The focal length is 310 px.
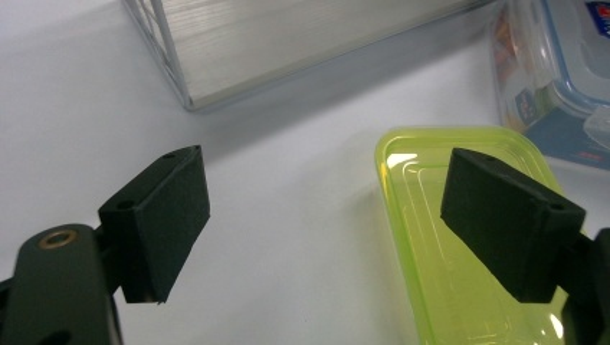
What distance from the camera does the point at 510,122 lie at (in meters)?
0.27

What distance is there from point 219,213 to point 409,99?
0.19 meters

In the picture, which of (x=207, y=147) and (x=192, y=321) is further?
(x=207, y=147)

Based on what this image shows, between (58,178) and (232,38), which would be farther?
(232,38)

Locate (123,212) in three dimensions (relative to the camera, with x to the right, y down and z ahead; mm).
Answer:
(-40, 9, 69)

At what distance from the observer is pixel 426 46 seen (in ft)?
1.03

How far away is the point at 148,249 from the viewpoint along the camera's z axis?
0.07 meters

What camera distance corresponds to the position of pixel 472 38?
33.1 cm

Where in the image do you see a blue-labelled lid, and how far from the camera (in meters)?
[553, 71], 0.237 meters

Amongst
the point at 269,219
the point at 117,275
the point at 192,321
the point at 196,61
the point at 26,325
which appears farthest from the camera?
the point at 196,61

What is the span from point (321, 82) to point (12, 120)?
0.759 feet

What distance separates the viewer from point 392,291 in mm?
195

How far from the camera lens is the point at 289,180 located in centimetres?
22.4

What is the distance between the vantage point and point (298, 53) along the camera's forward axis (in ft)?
0.89

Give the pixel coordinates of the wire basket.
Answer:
(288, 43)

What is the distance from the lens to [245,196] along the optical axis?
0.700ft

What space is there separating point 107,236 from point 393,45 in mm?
307

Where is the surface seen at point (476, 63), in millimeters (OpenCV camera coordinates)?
(172, -109, 311)

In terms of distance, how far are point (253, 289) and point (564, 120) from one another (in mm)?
261
